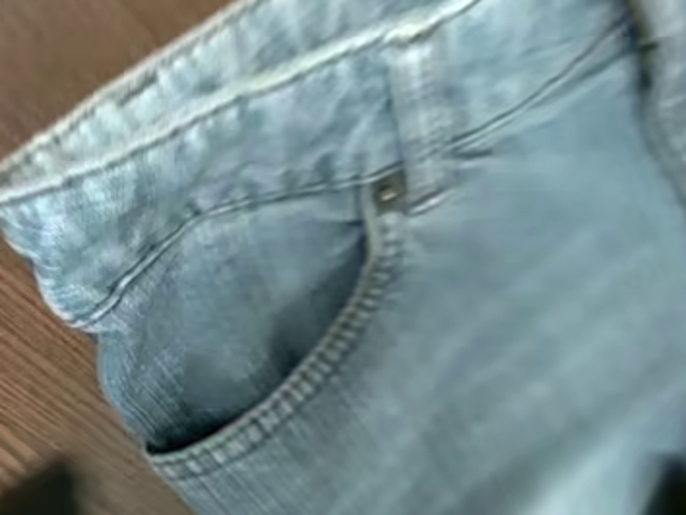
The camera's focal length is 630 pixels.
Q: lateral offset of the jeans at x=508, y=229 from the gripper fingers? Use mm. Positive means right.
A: 43
